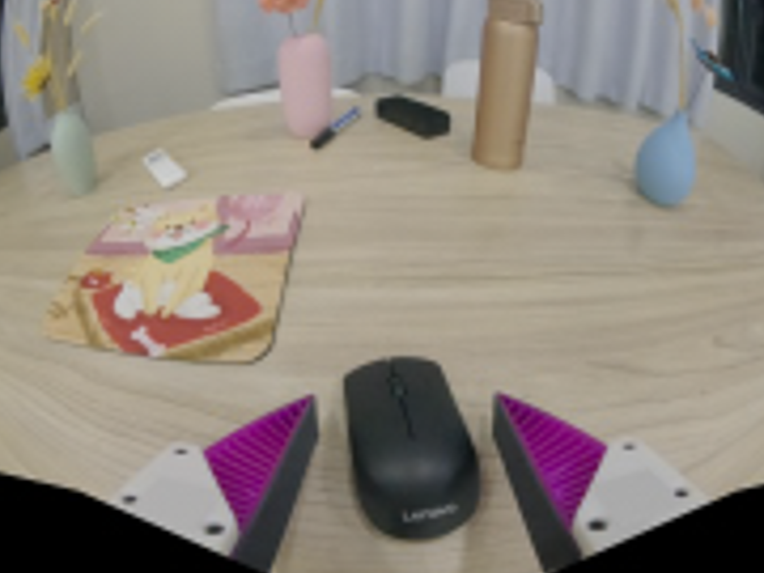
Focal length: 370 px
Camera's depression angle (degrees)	45
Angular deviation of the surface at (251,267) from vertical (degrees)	89
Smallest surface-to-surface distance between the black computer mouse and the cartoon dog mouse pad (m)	0.07
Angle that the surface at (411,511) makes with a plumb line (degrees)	56
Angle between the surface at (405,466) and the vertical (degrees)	83
